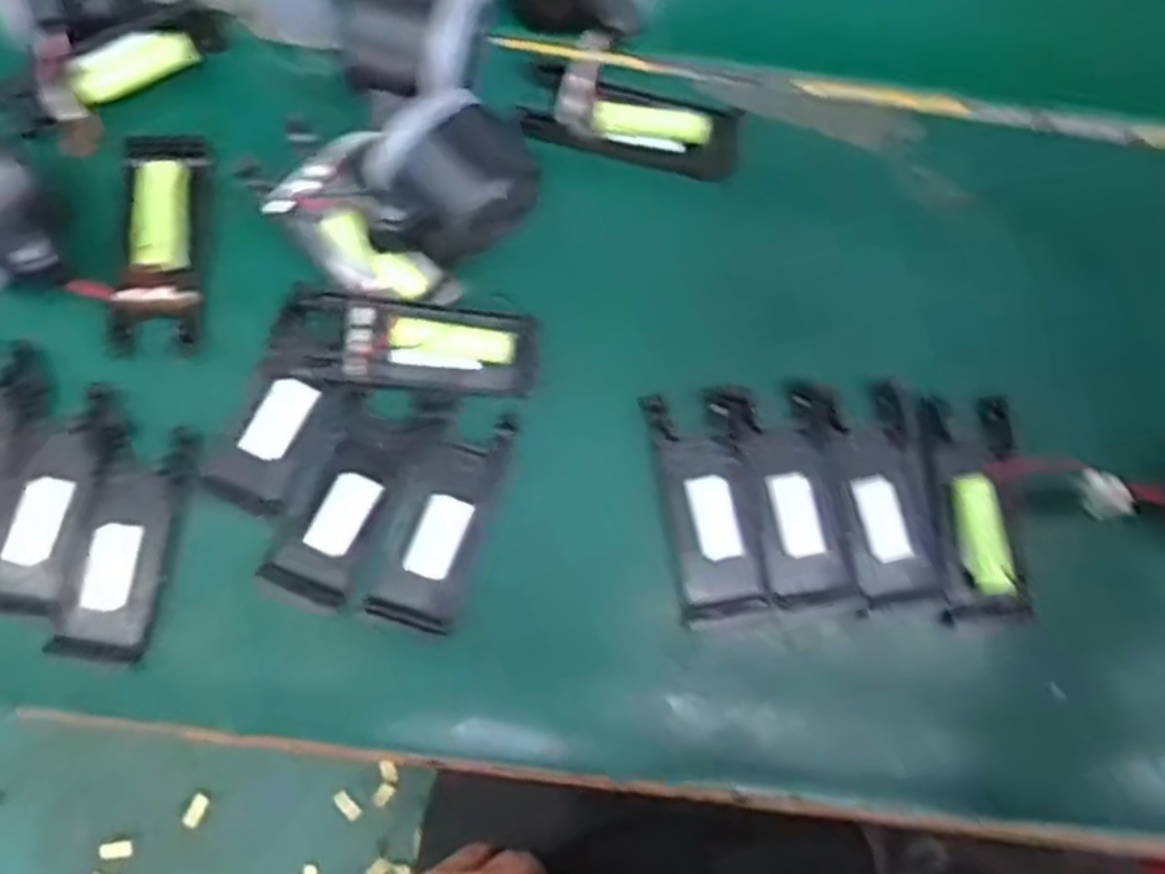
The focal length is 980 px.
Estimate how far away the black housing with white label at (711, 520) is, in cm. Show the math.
Edge pixels: (661, 395), (707, 618)
Physical size ≈ 10.1 cm
Size in pixels = √((707 − 661)² + (618 − 395)²) = 228 px
Distance from the camera = focal length × physical size / size in pixels = 980 × 10.1 / 228 = 43.4 cm
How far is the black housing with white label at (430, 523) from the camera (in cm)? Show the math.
Edge pixels: (507, 413), (435, 633)
Physical size ≈ 10.1 cm
Size in pixels = √((507 − 435)² + (633 − 413)²) = 231 px
Distance from the camera = focal length × physical size / size in pixels = 980 × 10.1 / 231 = 42.8 cm
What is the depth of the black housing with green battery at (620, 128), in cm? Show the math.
Edge pixels: (516, 108), (735, 168)
Physical size ≈ 10.8 cm
Size in pixels = √((735 − 516)² + (168 − 108)²) = 227 px
Distance from the camera = focal length × physical size / size in pixels = 980 × 10.8 / 227 = 46.6 cm
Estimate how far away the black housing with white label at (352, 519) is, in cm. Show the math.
Edge pixels: (418, 414), (307, 600)
Physical size ≈ 9.4 cm
Size in pixels = √((418 − 307)² + (600 − 414)²) = 217 px
Distance from the camera = focal length × physical size / size in pixels = 980 × 9.4 / 217 = 42.5 cm
